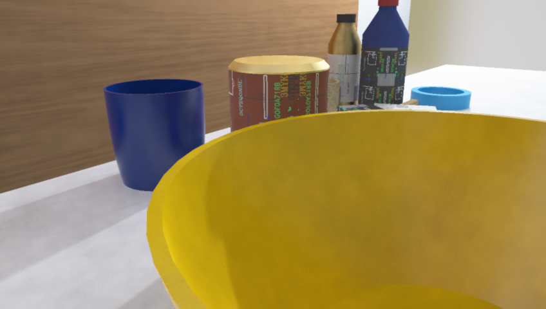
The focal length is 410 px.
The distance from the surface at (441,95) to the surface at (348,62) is 16.3 cm.
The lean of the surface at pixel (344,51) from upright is 0 deg.
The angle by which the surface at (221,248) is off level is 63 deg.
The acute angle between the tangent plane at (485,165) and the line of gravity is 27 deg.
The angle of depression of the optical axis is 19 deg.
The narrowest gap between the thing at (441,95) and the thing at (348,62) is 9.9 cm.
